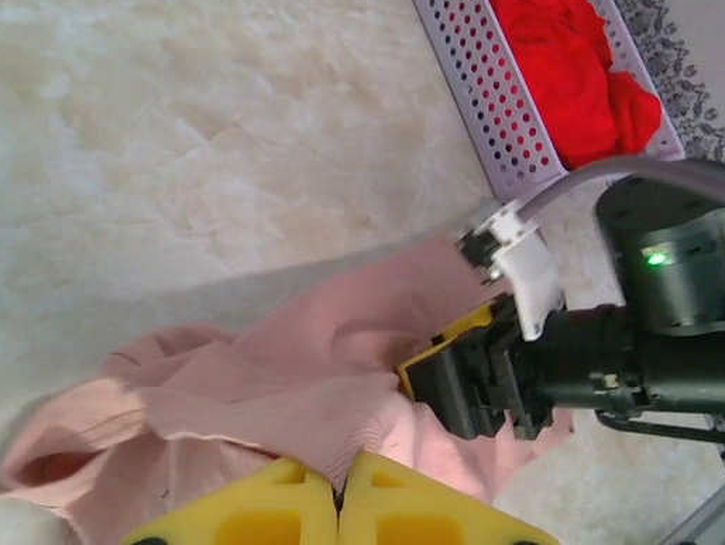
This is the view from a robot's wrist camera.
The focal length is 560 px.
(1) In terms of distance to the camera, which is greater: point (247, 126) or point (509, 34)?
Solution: point (509, 34)
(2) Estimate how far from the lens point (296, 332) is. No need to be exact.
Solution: 37 cm
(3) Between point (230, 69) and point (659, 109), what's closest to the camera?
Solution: point (230, 69)
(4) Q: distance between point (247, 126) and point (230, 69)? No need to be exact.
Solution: 5 cm
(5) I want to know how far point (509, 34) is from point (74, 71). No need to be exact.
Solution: 40 cm
